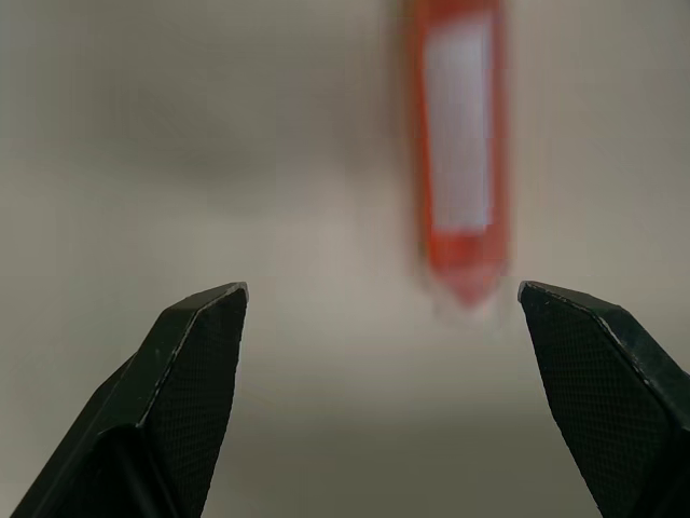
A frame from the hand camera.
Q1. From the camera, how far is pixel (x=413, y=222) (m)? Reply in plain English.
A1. Pixel (x=413, y=222) is at a depth of 0.141 metres.

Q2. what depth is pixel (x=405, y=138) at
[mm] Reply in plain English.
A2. From the lens, pixel (x=405, y=138) is about 134 millimetres away.

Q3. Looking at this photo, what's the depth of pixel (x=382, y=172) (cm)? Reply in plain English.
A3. Relative to the camera, pixel (x=382, y=172) sits at a depth of 13.8 centimetres.

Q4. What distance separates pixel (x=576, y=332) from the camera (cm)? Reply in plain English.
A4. The depth of pixel (x=576, y=332) is 7.7 centimetres.

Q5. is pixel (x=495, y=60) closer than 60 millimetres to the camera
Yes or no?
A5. no

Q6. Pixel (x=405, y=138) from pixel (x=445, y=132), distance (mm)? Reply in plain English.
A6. Measured in 3D, the distance from pixel (x=405, y=138) to pixel (x=445, y=132) is 13 millimetres.

